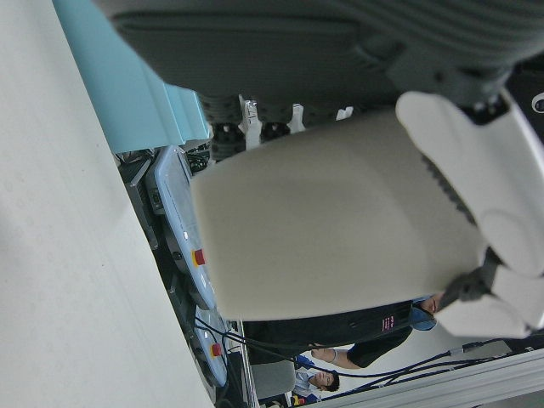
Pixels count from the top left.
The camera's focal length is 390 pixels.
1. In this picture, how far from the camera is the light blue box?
48.9 centimetres
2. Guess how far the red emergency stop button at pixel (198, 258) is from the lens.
69.7 centimetres
